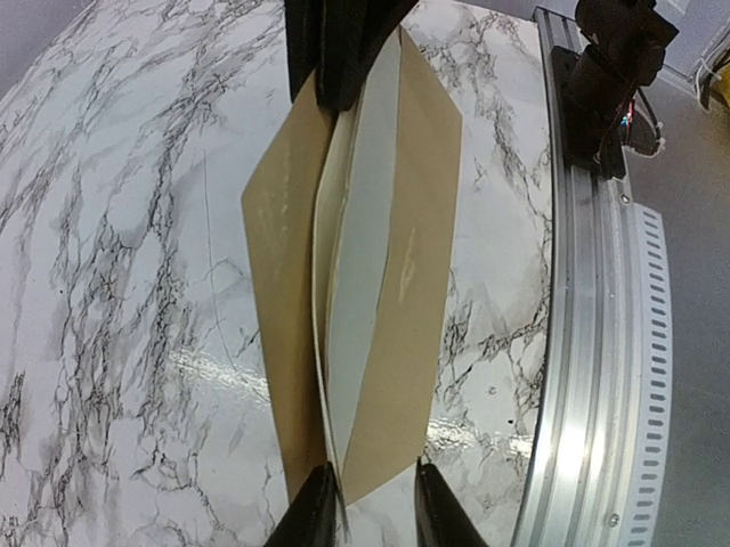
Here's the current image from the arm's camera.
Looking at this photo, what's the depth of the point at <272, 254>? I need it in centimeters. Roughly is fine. 9 cm.
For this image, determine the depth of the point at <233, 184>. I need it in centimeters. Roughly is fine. 28 cm.
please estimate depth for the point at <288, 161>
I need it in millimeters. 93 mm.
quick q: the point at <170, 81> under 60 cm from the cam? Yes.
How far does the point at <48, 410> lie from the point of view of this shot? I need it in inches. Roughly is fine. 8 in.
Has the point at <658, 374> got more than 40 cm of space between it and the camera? No.
